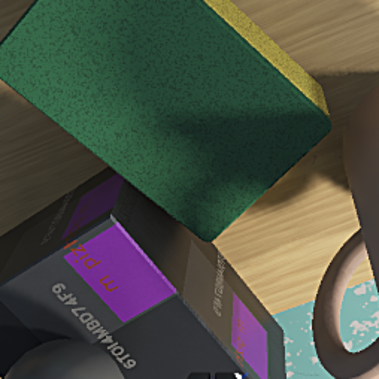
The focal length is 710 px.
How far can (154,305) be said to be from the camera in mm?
255

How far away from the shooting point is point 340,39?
0.263 meters

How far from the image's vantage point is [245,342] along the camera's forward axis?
0.280 m

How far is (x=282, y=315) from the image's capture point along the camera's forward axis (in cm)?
32.4

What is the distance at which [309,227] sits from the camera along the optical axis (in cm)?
30.0

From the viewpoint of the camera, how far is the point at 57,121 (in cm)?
24.4

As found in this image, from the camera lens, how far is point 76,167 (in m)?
0.297

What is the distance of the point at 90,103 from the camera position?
0.788ft

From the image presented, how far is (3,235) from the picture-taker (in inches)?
12.27
